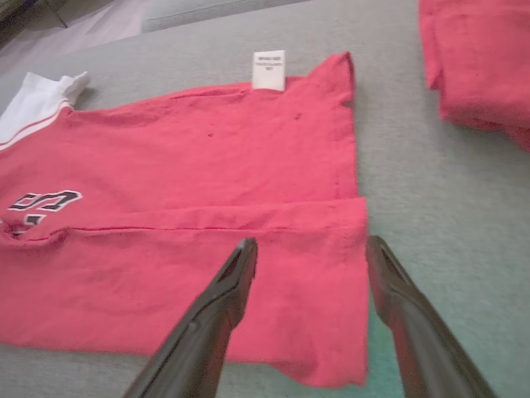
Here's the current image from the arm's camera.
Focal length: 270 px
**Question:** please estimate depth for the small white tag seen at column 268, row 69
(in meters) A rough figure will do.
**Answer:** Approx. 0.23m

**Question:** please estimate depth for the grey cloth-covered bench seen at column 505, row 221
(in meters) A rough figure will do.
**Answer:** Approx. 0.15m

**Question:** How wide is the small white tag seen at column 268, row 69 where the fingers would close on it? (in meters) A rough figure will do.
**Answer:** Approx. 0.03m

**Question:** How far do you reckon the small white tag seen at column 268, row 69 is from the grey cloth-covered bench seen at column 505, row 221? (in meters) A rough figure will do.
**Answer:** Approx. 0.20m

